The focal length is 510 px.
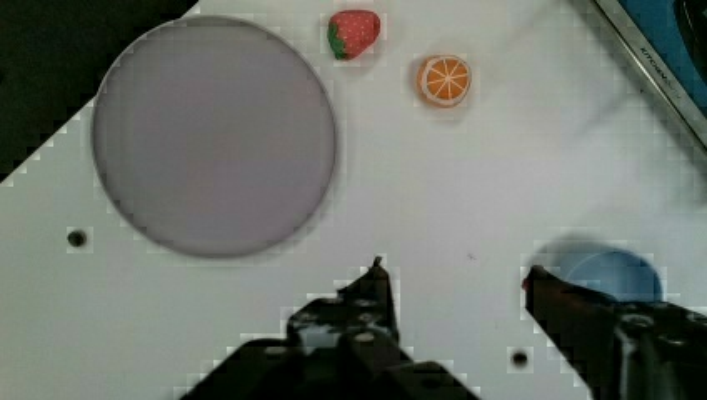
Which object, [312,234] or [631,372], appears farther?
[312,234]

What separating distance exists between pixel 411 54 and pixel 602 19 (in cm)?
21.0

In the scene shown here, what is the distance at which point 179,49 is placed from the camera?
510 mm

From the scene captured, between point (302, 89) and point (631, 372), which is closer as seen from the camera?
point (631, 372)

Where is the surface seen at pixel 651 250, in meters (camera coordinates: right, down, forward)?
(0.310, 0.060, 0.553)

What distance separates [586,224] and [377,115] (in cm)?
25.2

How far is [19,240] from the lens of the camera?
1.807 feet

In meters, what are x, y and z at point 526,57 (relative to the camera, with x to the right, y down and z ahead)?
(0.177, -0.148, 0.556)

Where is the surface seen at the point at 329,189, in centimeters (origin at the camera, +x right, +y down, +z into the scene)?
(-3.5, -0.6, 55.4)

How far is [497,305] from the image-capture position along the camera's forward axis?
21.74 inches

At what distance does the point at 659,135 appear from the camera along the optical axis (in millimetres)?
555

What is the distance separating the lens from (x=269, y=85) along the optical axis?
1.735 feet

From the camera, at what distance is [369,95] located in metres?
0.557

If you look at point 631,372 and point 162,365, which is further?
point 162,365

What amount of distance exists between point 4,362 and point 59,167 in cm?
21.8

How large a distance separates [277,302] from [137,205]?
17.5cm

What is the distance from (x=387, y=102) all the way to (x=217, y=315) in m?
0.293

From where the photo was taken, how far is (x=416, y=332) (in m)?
0.552

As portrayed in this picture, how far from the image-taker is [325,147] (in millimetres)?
539

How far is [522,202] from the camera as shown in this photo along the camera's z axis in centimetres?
55.4

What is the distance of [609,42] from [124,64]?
0.503m
